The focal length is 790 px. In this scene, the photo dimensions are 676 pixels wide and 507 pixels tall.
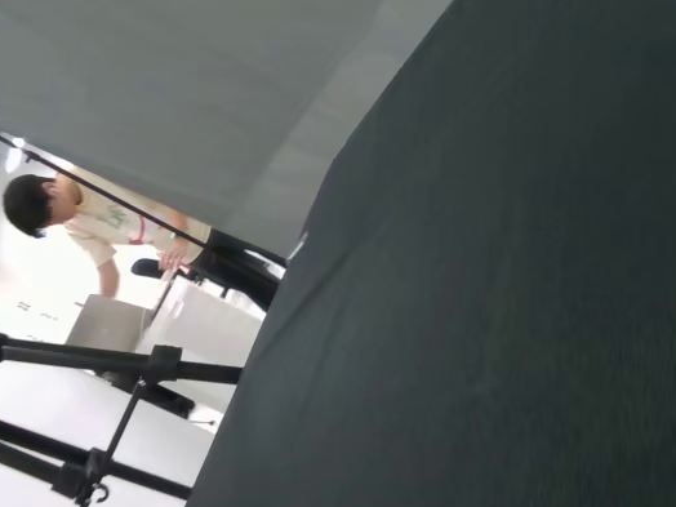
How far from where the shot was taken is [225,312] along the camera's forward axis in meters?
2.757

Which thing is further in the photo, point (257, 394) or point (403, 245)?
point (257, 394)

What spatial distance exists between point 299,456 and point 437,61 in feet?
1.337

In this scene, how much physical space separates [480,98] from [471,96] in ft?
0.086

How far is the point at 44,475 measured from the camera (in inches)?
34.71

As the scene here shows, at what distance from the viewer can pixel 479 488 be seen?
262 millimetres

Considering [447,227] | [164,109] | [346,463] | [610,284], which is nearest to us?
[610,284]

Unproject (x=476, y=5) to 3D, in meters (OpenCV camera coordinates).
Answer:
(0.122, -0.219, 0.698)

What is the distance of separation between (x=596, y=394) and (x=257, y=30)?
1.843 metres

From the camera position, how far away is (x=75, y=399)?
240.7 centimetres

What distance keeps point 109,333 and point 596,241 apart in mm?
2791

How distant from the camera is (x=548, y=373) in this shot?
25.9 centimetres

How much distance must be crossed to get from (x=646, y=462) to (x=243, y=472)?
42.8 cm

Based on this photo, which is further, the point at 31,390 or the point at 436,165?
the point at 31,390

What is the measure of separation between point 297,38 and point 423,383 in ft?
5.631

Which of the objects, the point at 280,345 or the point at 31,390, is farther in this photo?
the point at 31,390

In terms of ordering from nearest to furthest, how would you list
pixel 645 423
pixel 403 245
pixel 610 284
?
pixel 645 423 < pixel 610 284 < pixel 403 245

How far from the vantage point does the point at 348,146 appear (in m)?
0.957

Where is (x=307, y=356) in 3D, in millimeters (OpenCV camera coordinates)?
(-23, 77, 585)

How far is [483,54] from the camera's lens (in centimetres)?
57.8

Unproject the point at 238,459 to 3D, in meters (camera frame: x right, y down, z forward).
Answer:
(-0.078, 0.161, 0.616)

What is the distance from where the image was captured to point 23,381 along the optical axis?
2.382 m

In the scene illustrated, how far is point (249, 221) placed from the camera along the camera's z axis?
2601mm
